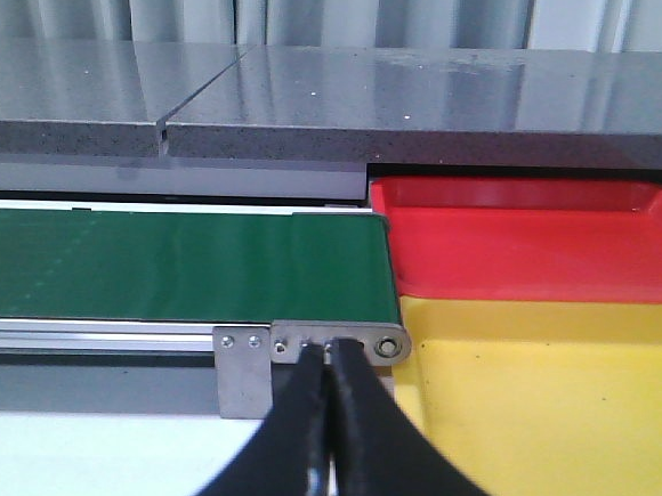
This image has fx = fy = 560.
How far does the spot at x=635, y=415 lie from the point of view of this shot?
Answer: In camera coordinates, the spot at x=635, y=415 has a depth of 35.6 cm.
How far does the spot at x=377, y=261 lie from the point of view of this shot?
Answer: In camera coordinates, the spot at x=377, y=261 has a depth of 39.2 cm.
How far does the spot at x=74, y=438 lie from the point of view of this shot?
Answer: In camera coordinates, the spot at x=74, y=438 has a depth of 33.8 cm.
